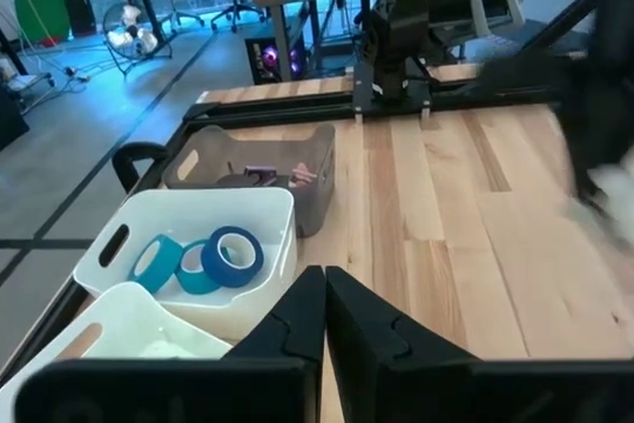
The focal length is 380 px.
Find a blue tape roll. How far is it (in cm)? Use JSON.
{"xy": [231, 272], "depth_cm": 37.4}
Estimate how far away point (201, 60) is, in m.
3.735
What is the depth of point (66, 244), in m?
1.916
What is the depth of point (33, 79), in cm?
353.0
